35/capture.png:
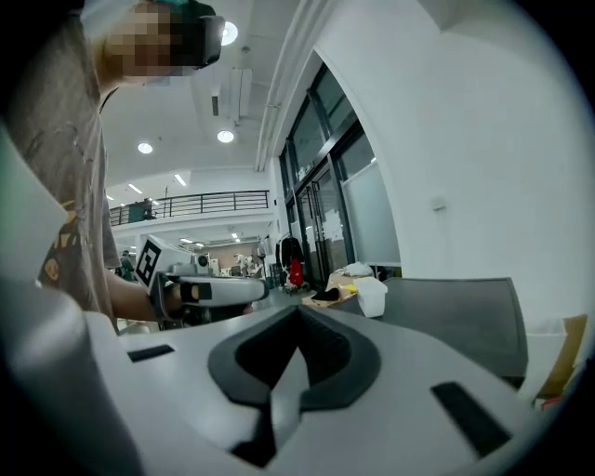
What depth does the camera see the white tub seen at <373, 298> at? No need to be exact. About 0.3 m from the camera.
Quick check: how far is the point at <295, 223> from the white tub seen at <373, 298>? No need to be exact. That's roughly 4.1 m.
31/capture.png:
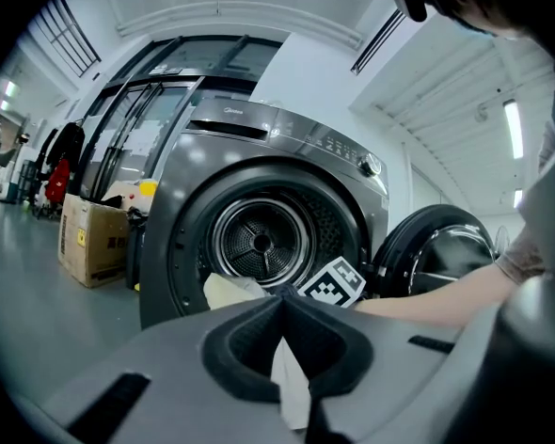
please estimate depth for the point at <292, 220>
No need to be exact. About 0.8 m.
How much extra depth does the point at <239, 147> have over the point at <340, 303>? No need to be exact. It's 0.1 m farther away.
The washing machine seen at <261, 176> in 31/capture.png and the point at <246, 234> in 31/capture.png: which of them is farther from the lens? My answer is the point at <246, 234> in 31/capture.png.
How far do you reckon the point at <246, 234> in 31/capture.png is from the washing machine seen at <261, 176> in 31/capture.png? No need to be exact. About 0.5 m apart.
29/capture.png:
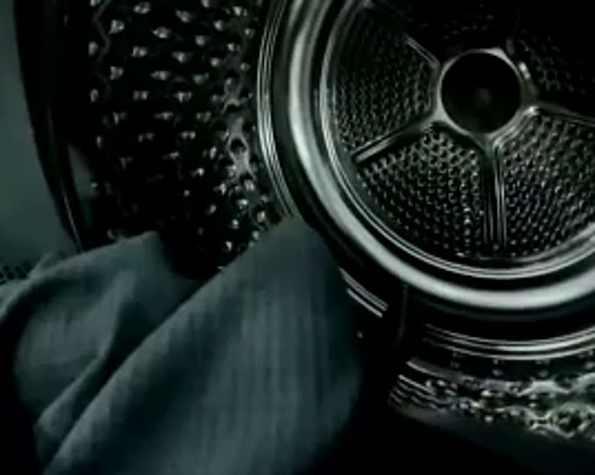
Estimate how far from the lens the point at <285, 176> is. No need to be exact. 0.5 m or so.
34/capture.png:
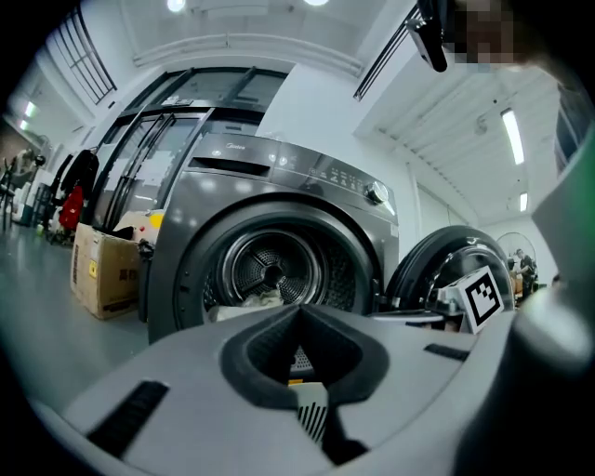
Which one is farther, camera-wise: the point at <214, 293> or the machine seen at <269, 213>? The point at <214, 293> is the farther one.
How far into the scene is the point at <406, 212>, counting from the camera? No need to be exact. 1.6 m.
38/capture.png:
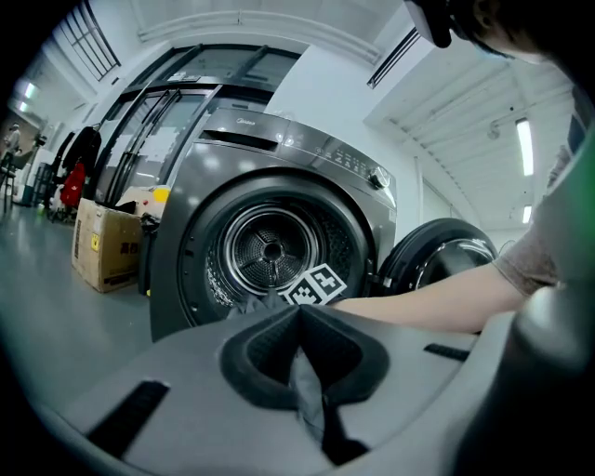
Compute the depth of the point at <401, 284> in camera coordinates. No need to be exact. I'd estimate 0.3 m.
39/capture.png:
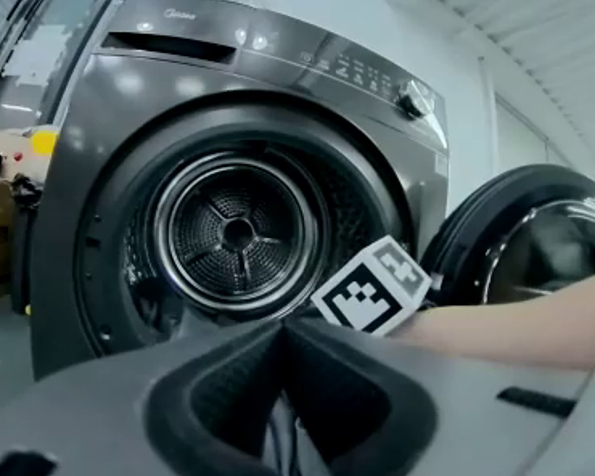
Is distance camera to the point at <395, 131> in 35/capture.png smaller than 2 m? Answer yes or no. yes
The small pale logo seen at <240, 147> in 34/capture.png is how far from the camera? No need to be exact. 0.3 m or so.
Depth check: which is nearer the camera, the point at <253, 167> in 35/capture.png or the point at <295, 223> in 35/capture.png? Going with the point at <295, 223> in 35/capture.png.
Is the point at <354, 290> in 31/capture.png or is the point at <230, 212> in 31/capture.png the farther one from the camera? The point at <230, 212> in 31/capture.png, I'd say.
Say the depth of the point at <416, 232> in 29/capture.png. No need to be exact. 0.5 m or so.
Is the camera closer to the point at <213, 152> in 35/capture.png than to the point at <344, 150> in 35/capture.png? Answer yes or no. no
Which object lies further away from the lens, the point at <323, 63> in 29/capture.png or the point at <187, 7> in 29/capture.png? The point at <323, 63> in 29/capture.png.
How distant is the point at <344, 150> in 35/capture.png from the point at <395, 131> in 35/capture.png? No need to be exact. It comes to 1.3 m.
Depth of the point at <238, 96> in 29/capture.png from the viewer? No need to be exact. About 0.4 m from the camera.
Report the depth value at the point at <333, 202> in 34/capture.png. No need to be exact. Maybe 0.3 m.
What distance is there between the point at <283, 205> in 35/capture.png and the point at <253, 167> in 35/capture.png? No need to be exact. About 2.7 m.
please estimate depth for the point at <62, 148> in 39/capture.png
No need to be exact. Depth: 0.2 m.
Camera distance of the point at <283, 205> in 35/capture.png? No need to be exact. I'd say 4.8 m.
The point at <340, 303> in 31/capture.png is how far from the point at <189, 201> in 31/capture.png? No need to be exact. roughly 0.3 m
